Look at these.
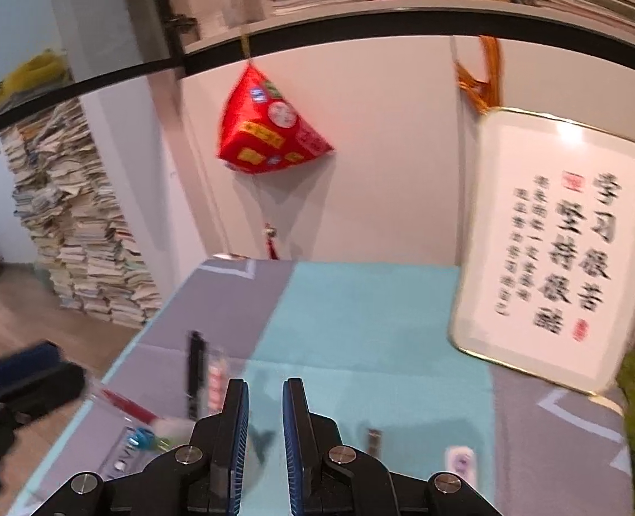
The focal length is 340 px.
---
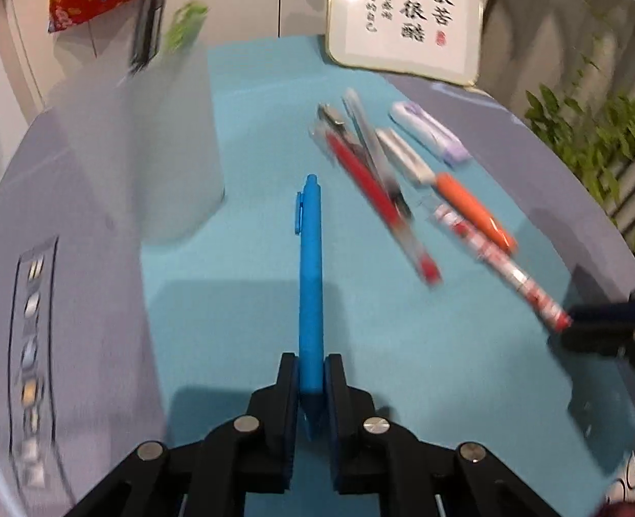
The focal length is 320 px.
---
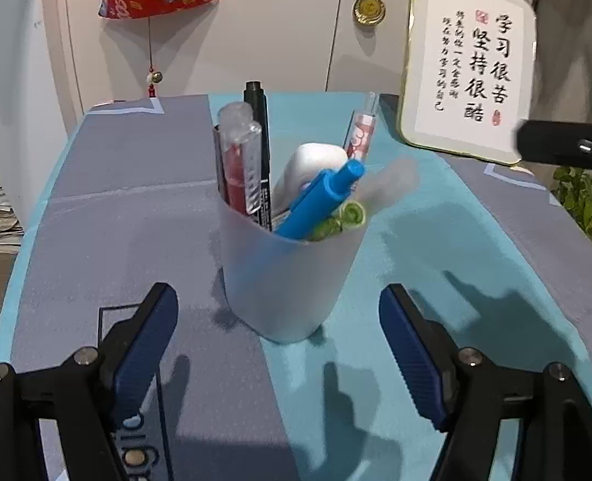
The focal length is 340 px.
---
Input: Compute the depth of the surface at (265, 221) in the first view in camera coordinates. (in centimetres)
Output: 73.9
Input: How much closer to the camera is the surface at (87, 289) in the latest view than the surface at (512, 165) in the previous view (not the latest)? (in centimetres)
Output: 4.0
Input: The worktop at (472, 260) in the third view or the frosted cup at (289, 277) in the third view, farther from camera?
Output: worktop
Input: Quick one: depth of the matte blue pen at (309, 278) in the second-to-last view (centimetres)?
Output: 14.0
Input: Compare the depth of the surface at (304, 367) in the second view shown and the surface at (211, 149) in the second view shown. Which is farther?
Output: surface at (211, 149) in the second view shown
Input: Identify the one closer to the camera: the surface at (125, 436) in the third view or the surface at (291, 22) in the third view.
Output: surface at (125, 436) in the third view
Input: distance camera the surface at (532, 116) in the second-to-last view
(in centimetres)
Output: 45.7
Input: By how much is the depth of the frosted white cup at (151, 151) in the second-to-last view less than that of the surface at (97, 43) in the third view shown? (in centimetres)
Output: 34.7
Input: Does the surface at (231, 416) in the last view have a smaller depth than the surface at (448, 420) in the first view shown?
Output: Yes
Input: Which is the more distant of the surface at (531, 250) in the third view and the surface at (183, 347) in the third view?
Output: surface at (531, 250) in the third view
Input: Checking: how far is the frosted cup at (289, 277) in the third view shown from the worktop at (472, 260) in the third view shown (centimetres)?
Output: 19.1
